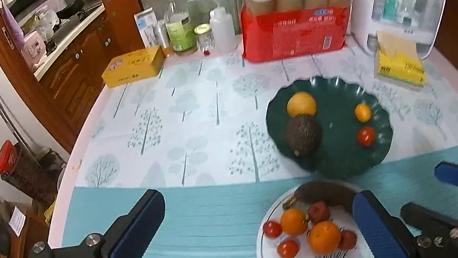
width of the dark avocado seen at (303, 135) in scene:
6.0 cm
the yellow tissue pack seen at (397, 58) camera distance:
45.1 cm
